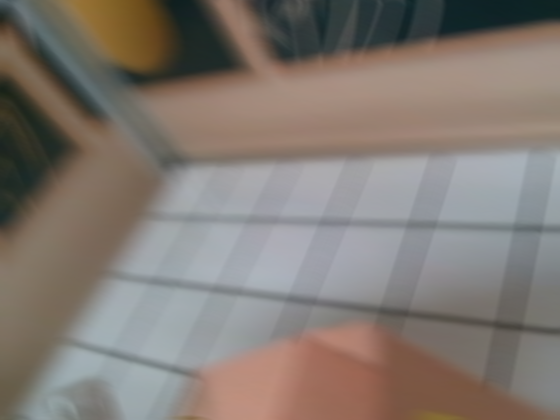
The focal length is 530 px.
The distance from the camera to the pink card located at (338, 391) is 20 cm.
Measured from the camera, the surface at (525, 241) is 46 cm away.
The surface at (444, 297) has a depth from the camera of 46 cm.
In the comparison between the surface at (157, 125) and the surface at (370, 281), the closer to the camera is the surface at (370, 281).
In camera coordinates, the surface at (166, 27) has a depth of 66 cm.
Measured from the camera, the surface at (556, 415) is 35 cm away.
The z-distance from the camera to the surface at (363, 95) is 61 cm.
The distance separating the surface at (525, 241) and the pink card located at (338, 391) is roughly 33 cm.
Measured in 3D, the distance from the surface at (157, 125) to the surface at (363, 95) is 35 cm.
